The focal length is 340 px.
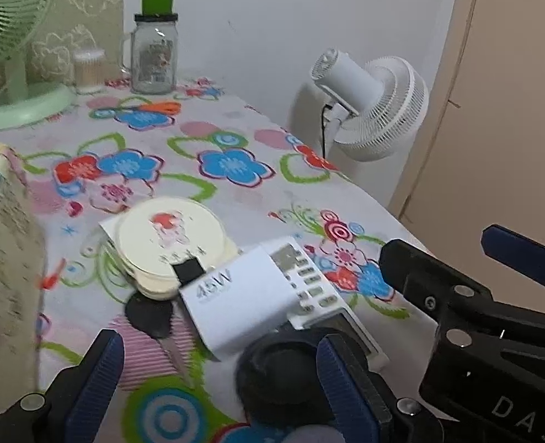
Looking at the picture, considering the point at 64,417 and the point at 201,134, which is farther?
the point at 201,134

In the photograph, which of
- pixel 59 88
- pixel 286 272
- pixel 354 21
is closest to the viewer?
pixel 286 272

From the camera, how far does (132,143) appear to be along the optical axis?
367 mm

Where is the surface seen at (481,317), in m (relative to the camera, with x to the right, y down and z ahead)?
(0.060, 0.025, 0.080)

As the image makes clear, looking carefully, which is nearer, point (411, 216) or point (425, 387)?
point (425, 387)

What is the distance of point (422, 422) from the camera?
0.064m

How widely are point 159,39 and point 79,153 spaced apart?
0.252m

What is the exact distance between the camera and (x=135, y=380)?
0.524 ft

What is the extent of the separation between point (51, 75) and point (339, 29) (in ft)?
2.299

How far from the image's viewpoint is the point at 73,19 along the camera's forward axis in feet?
1.507

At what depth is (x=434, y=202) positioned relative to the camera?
1.206m

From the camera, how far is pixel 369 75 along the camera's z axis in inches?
28.31

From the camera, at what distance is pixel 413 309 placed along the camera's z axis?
24.1 cm

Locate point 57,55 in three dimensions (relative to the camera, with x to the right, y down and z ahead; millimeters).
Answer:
(-380, -322, 482)

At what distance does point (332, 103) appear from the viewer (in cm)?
75.2

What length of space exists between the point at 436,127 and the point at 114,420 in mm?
1287

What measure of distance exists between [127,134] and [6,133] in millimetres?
189

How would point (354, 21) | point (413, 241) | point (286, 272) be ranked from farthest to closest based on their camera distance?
1. point (354, 21)
2. point (413, 241)
3. point (286, 272)

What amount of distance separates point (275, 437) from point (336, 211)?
222 mm

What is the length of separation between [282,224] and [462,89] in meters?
1.066

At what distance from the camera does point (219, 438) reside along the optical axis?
145 millimetres

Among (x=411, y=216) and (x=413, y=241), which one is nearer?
(x=413, y=241)

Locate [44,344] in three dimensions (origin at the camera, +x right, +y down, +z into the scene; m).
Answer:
(-0.134, 0.073, 0.159)
